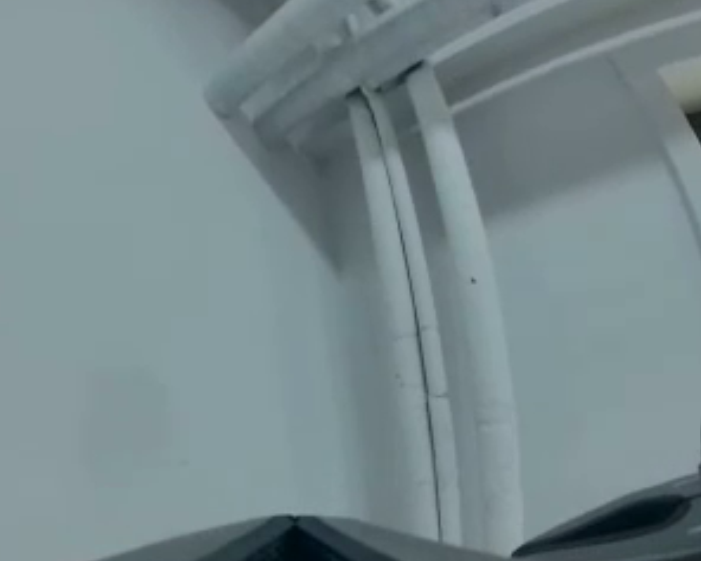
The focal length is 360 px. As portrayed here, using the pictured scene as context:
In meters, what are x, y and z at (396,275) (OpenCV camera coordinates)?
(0.111, -0.012, 0.866)

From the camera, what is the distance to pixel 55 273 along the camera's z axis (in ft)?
1.601

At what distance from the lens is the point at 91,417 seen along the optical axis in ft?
1.530

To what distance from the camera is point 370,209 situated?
95.3 cm

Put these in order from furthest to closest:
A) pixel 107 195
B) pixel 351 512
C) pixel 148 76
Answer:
pixel 351 512 → pixel 148 76 → pixel 107 195

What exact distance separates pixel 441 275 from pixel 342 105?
0.642 metres

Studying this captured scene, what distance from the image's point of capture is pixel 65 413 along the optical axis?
1.419 feet

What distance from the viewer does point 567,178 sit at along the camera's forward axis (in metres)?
0.891

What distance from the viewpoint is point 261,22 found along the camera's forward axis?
1.371m

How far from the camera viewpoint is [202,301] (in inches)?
29.07

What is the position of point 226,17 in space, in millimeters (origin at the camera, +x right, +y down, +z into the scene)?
(-421, -1004, 1163)

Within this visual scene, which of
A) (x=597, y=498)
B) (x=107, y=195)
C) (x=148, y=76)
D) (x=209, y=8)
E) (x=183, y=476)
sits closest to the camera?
(x=183, y=476)

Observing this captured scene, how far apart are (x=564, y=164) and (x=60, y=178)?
1.159 m

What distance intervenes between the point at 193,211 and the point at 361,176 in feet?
2.107

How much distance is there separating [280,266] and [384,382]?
45.9cm

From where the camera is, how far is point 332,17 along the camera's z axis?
78.2cm

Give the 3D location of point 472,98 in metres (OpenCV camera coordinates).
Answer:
(0.381, -0.562, 1.064)

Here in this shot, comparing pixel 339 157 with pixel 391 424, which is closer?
pixel 391 424

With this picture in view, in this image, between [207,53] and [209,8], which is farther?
[209,8]

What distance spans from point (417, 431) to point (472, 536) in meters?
0.266

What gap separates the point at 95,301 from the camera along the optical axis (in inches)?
21.16

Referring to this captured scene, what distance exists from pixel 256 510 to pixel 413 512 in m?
0.360

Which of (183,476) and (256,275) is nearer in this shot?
(183,476)
